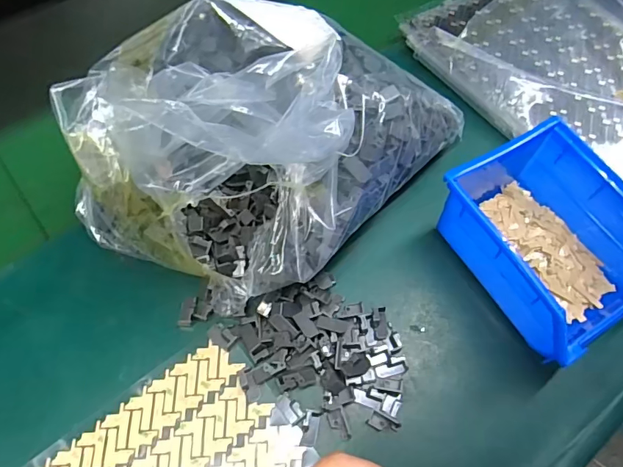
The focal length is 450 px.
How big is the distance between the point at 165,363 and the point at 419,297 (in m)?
0.185

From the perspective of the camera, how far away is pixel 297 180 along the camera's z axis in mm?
285

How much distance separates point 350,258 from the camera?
0.349m

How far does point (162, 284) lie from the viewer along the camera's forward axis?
338 millimetres

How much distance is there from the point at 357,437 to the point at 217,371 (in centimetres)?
10.2

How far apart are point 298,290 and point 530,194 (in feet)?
0.685

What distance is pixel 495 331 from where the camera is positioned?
321 mm

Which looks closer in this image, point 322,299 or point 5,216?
point 322,299

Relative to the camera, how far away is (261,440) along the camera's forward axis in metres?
0.289

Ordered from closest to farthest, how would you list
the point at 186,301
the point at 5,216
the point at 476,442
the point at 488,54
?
the point at 476,442 < the point at 186,301 < the point at 5,216 < the point at 488,54

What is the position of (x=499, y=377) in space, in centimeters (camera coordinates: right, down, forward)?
(13.3, 10.2, 30.9)

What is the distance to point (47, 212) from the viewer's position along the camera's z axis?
37.9 centimetres

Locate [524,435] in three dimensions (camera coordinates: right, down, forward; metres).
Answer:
(0.143, 0.135, 0.290)

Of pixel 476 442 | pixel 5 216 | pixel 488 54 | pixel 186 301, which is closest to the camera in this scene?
pixel 476 442

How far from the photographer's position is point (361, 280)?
34.0cm

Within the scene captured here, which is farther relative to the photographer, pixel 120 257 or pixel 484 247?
pixel 120 257

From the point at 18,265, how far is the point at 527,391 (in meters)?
0.380

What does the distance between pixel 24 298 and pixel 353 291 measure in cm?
23.7

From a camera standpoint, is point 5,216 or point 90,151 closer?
point 90,151

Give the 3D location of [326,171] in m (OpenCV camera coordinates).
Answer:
(0.010, -0.039, 0.283)

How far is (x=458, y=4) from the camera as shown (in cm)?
46.1

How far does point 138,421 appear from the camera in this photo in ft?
0.968

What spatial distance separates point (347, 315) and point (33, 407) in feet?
0.704
